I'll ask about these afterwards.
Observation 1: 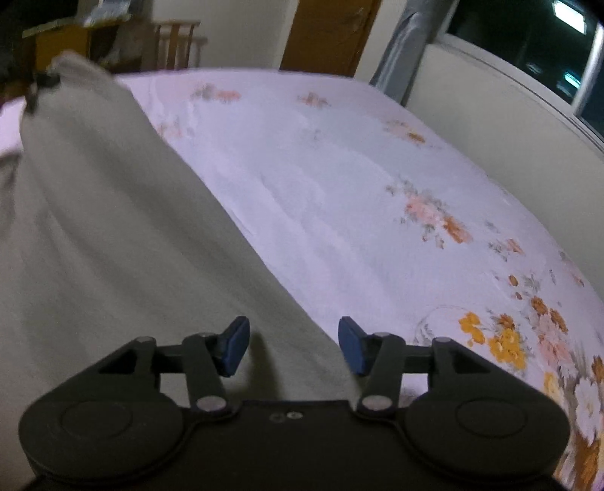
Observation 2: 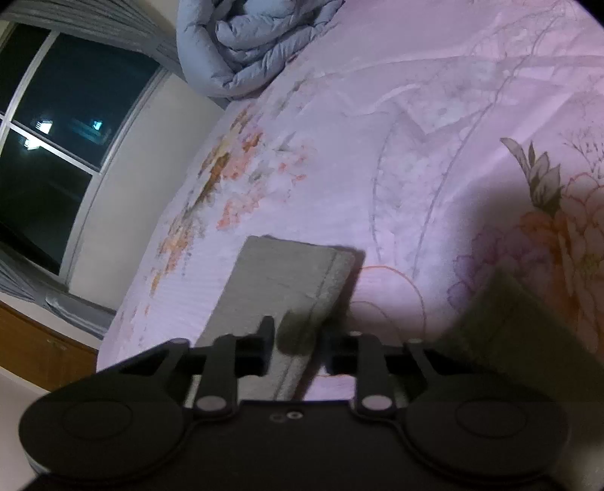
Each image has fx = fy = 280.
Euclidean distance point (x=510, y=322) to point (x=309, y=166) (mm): 218
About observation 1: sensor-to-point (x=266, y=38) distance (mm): 1677
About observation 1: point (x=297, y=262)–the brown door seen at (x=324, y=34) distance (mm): 1910
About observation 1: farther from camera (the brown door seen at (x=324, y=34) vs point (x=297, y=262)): brown door seen at (x=324, y=34)
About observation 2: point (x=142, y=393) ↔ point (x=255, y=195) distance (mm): 293
